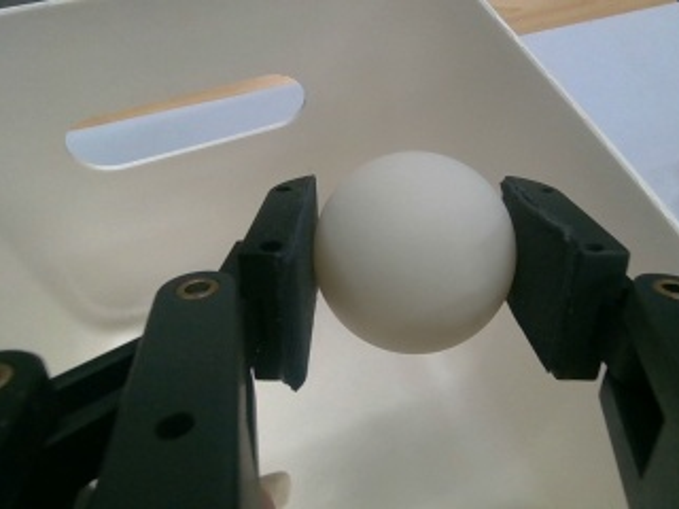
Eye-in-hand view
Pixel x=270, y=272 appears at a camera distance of 3.2 in.
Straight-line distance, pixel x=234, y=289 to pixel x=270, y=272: 0.3 in.
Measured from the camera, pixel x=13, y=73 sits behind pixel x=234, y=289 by 2.3 in.
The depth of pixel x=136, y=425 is 2.2 in.
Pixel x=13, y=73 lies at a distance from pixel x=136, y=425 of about 5.0 in.
